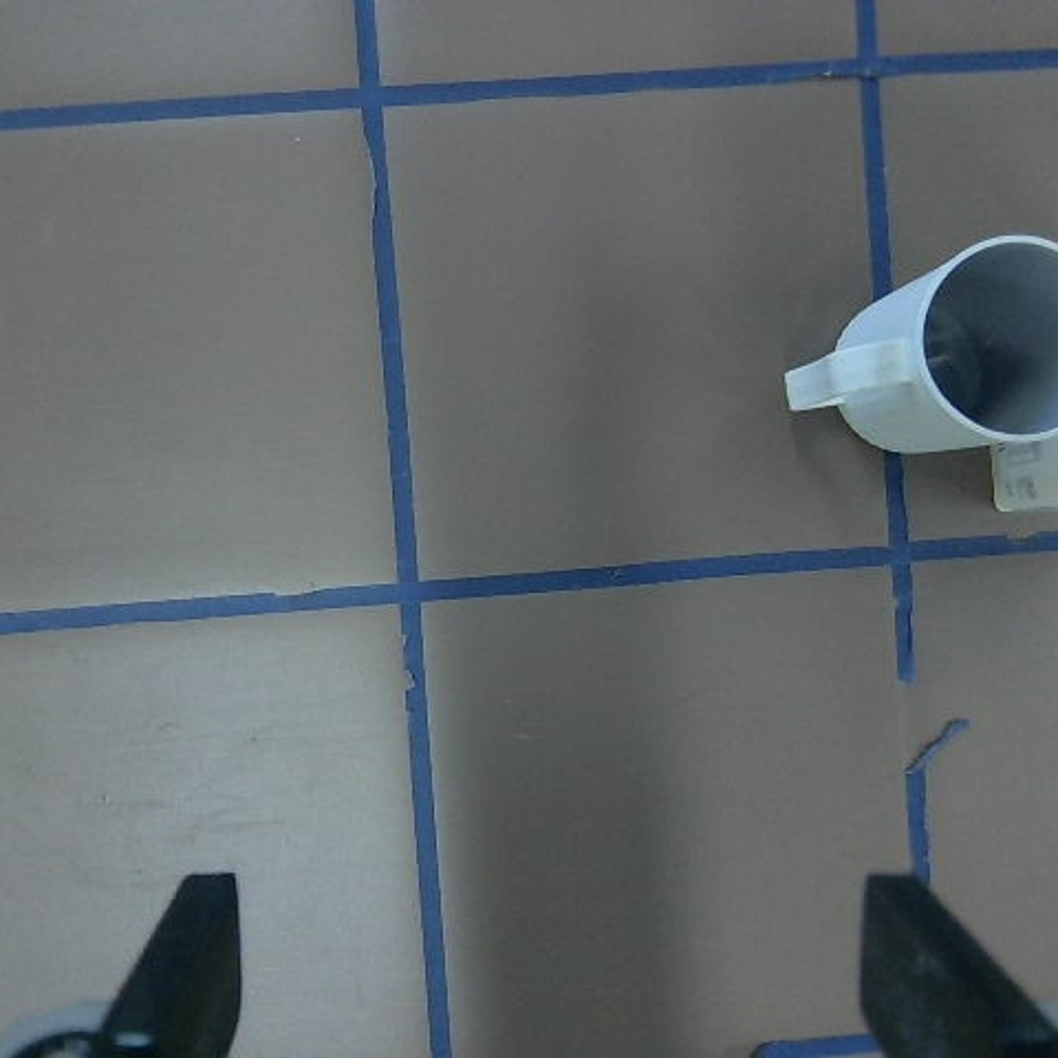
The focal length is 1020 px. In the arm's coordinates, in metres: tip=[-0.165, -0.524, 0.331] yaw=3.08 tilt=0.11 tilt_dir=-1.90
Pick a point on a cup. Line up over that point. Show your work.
Cup: at (990, 351)
Where the gripper would land: (471, 654)
Error right in the picture ≈ 0.247 m
Error up in the picture ≈ 0.141 m
Picture right, in the arm's axes = (cos(yaw), sin(yaw)) = (cos(3.08), sin(3.08)) = (-0.998, 0.062)
Picture up, in the arm's axes = (-sin(yaw), cos(yaw)) = (-0.062, -0.998)
Move = error right * picture right + error up * picture up = 0.247 * (-0.998, 0.062) + 0.141 * (-0.062, -0.998) = (-0.255, -0.125) m
New position = tip + move = (-0.165, -0.524) + (-0.255, -0.125) = (-0.420, -0.649) m
Distance to move = sqrt((-0.255)^2 + (-0.125)^2) = 0.284 m
Lined up before moving (within 0.02 m)? 0.284 >= 0.02, so no
